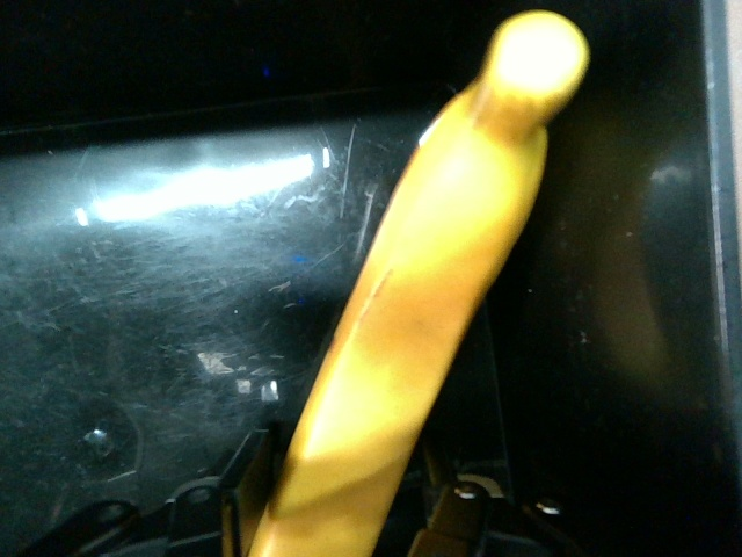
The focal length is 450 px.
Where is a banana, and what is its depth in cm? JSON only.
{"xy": [465, 194], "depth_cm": 11.4}
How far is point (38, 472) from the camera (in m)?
0.160
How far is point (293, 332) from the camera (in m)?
0.166
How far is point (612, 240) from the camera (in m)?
0.100
